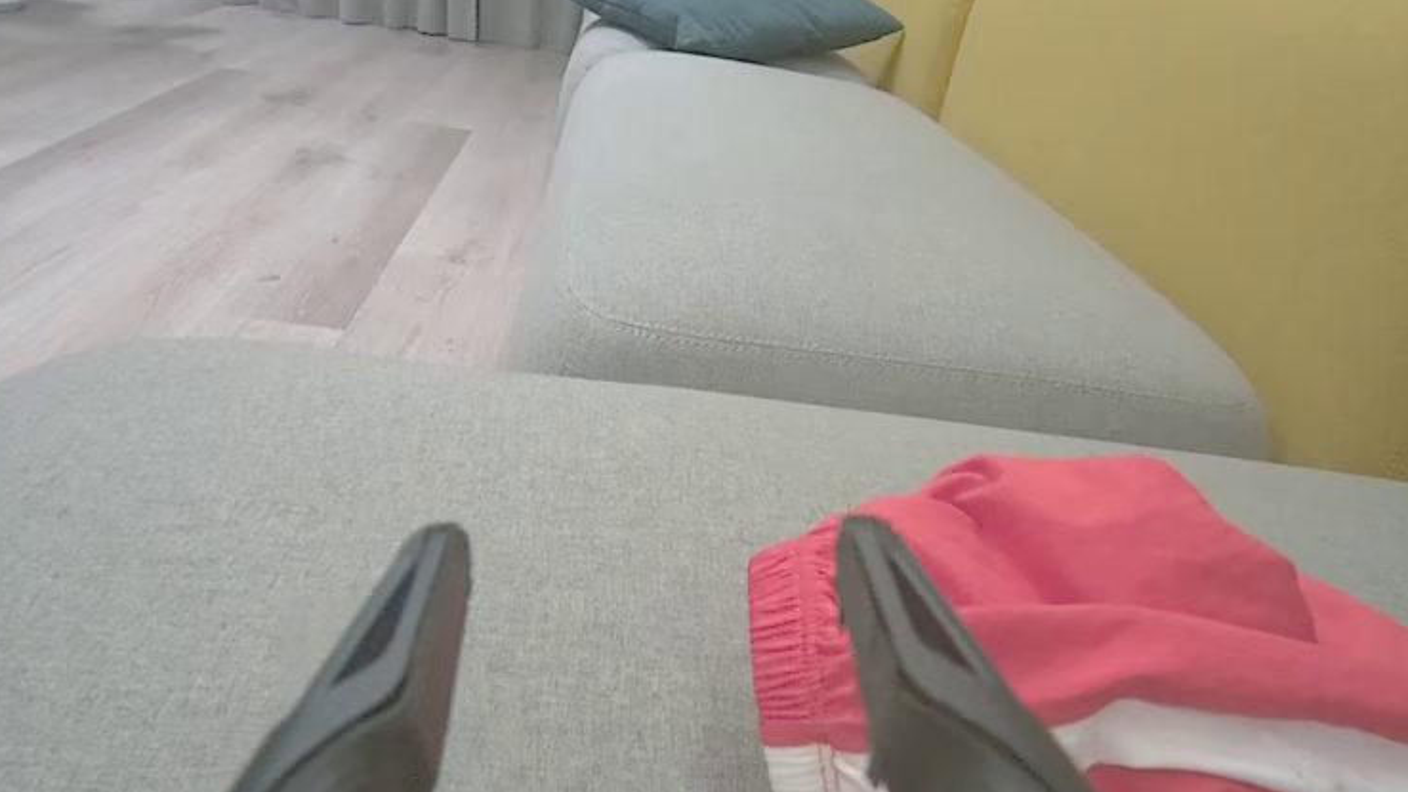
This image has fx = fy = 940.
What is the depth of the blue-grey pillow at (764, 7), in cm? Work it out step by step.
Real span ≈ 54.6 cm
Endpoints: (584, 7), (880, 7)
Span in the image = 880 − 584 = 296 px
Distance = focal length × real span / span in the image = 940 × 54.6 / 296 = 173.4 cm
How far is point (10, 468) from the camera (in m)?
0.341
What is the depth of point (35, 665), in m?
0.258
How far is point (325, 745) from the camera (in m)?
0.073
